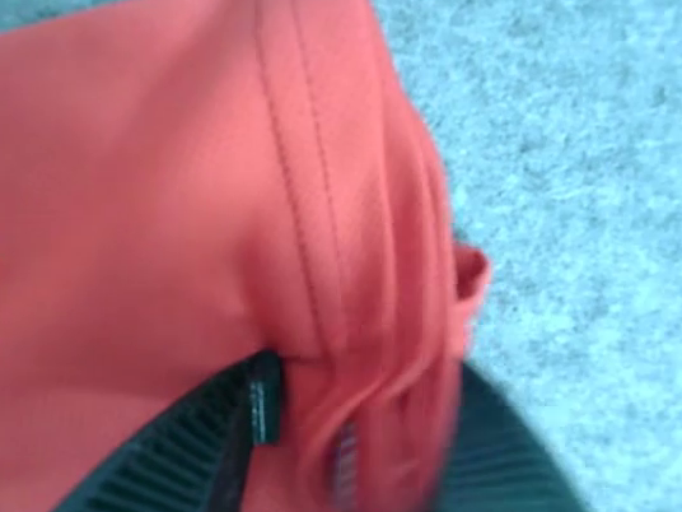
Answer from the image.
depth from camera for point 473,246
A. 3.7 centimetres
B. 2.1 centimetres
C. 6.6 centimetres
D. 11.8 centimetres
D

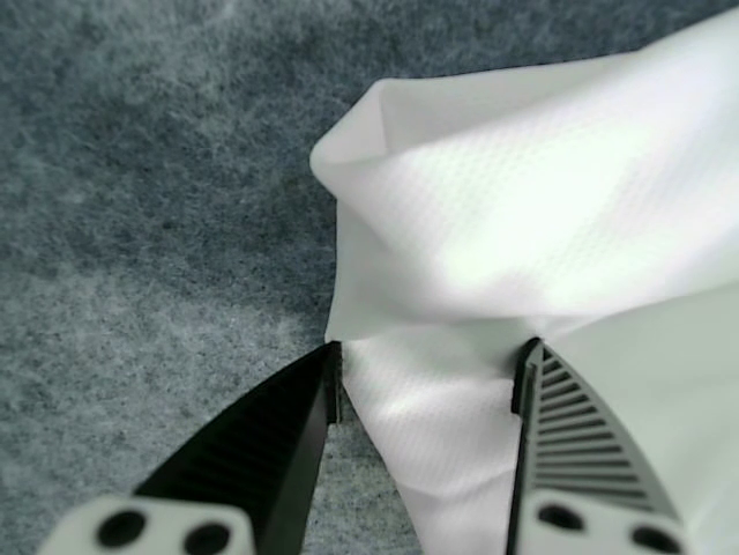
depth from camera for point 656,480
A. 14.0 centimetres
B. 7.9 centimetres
B

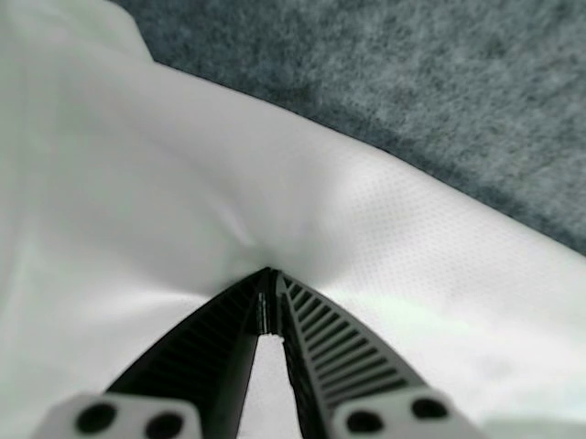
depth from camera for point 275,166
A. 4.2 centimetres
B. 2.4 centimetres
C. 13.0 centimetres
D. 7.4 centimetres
C

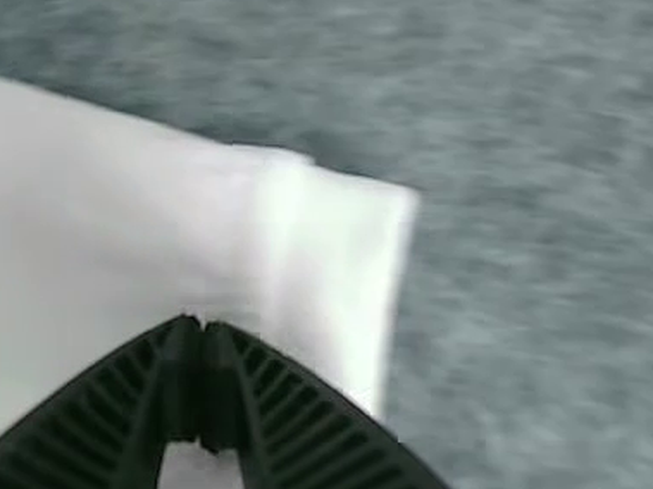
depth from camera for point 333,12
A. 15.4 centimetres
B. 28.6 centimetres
A

